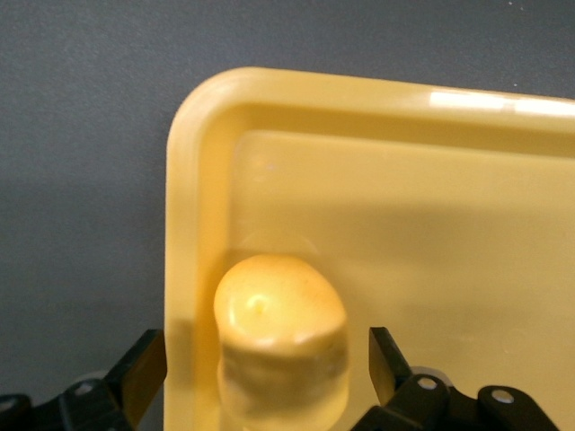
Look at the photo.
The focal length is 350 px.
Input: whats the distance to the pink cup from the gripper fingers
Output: This photo doesn't show any pink cup.
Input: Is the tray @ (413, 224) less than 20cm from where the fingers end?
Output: Yes.
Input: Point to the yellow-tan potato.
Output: (279, 332)
